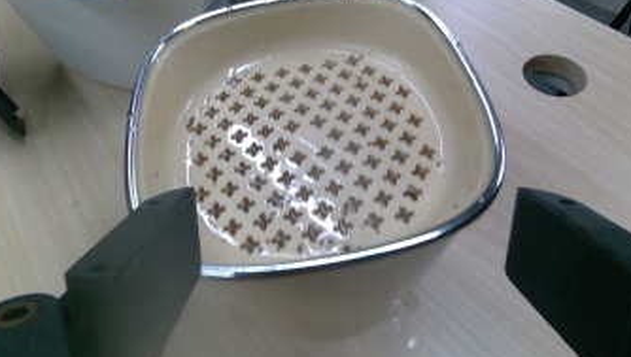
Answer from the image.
1. How far from the camera would you say the pot seen at 314,148 is in centimetres?
18.7
2. Are the camera and point 618,172 separated by more than 10 cm?
Yes
3. Where along the depth axis is point 475,155, counting from the camera in centimetres?
15.7
